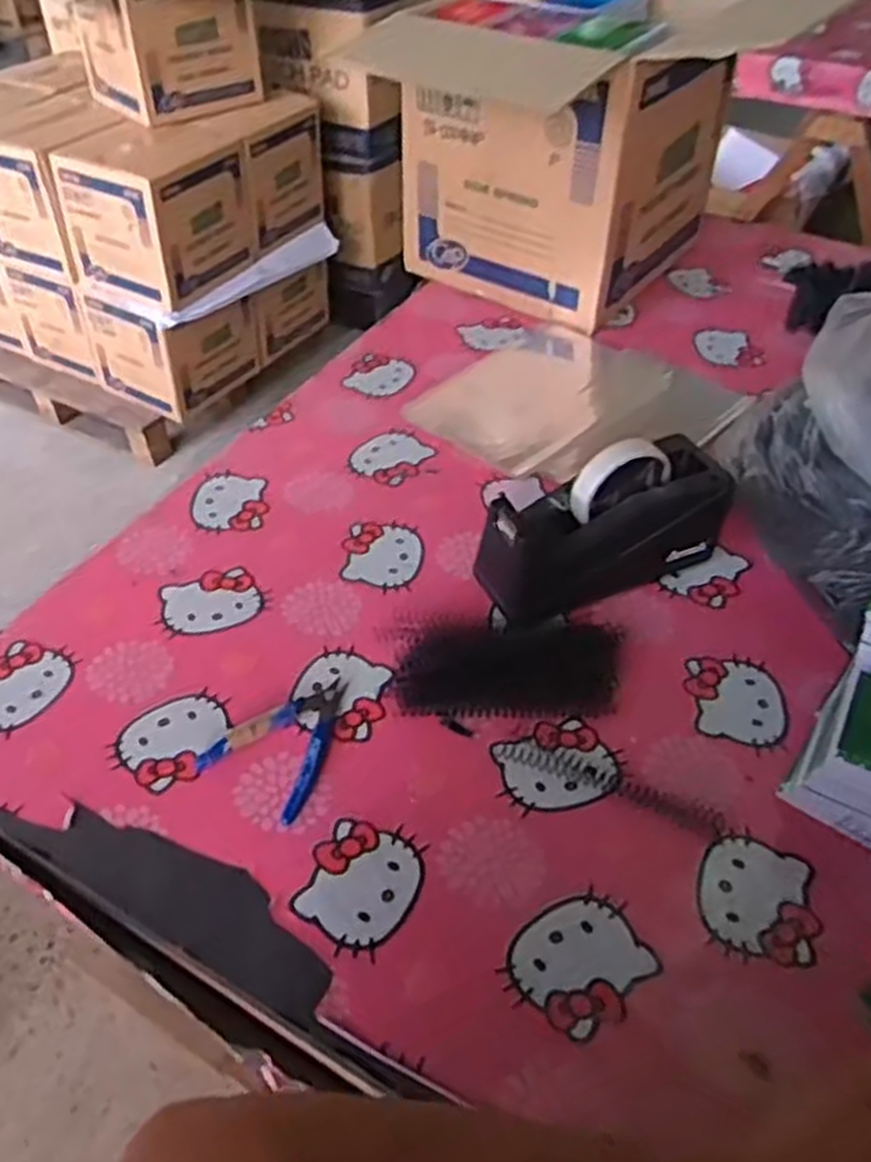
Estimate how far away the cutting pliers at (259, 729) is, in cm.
64.7
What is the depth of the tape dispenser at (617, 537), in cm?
73.0
